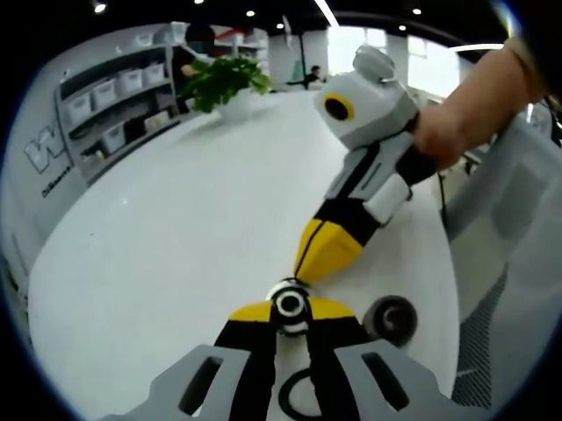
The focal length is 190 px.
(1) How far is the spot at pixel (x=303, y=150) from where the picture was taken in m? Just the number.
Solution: 0.351
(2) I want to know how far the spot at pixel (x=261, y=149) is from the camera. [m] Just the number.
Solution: 0.378
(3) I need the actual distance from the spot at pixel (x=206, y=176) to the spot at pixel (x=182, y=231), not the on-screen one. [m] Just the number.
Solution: 0.138
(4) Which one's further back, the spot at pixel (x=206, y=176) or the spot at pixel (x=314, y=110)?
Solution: spot at pixel (x=314, y=110)
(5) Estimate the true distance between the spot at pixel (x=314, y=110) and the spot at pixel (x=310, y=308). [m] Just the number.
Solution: 0.728
